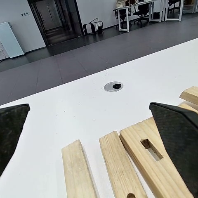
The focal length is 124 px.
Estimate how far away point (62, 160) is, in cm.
22.3
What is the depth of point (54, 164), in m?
0.23
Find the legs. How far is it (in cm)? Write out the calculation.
Pixel: (78, 169)
Opposite edges: (64, 175), (89, 168)
Apparent size = √((89 − 64)² + (175 − 168)²) = 26 px
True size ≈ 4.2 cm
Distance = focal length × true size ÷ apparent size = 124 × 4.2 ÷ 26 = 20.0 cm
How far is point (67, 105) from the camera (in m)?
0.39
